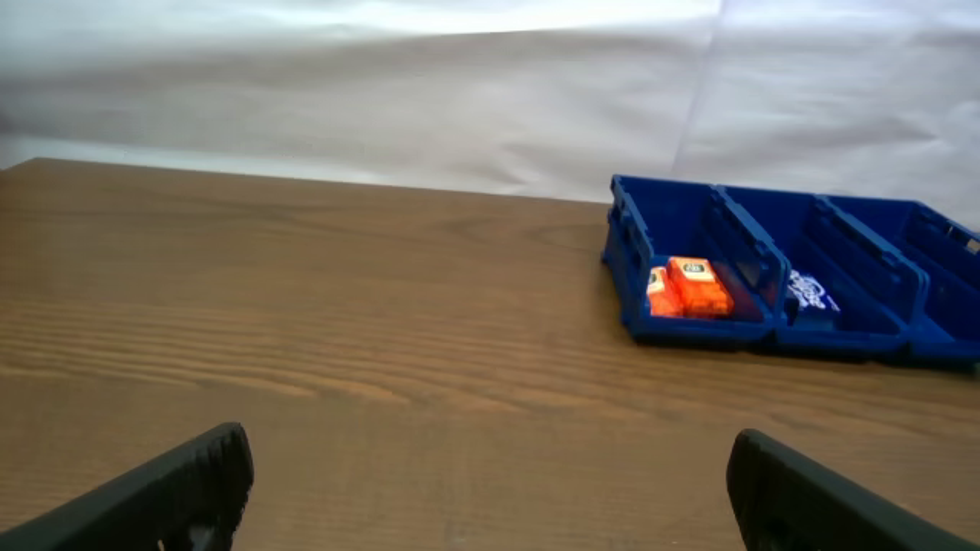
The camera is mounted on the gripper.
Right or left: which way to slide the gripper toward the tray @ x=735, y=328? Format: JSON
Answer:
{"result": "right"}
